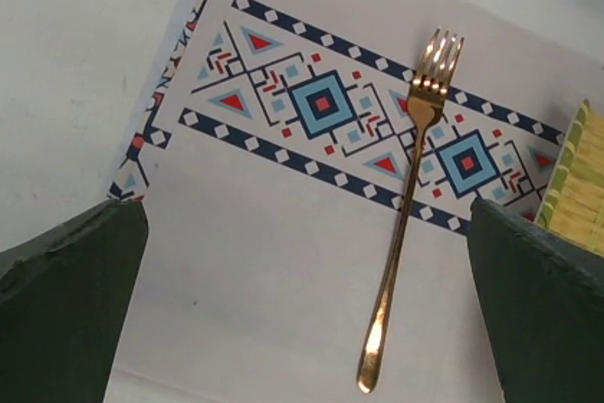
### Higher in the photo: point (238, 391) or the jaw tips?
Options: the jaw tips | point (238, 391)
the jaw tips

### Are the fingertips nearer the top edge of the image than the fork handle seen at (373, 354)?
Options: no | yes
yes

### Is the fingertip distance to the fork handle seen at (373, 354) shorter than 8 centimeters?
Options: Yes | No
No

